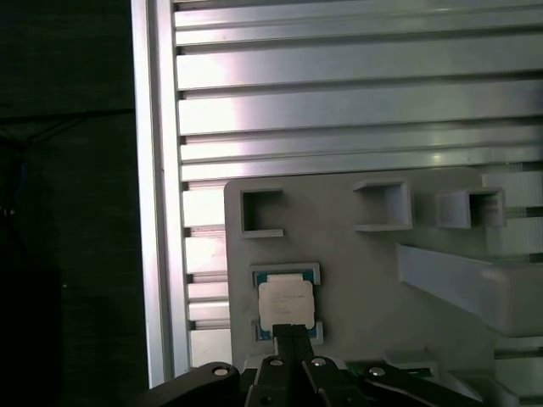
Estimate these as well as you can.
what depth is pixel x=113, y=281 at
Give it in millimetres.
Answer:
1130 millimeters
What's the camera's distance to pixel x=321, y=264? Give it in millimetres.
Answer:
281 millimeters
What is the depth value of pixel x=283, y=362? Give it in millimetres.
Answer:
110 millimeters
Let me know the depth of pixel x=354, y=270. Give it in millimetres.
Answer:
281 millimeters
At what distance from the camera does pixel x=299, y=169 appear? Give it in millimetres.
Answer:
290 millimeters
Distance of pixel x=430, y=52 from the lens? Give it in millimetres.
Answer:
291 millimeters
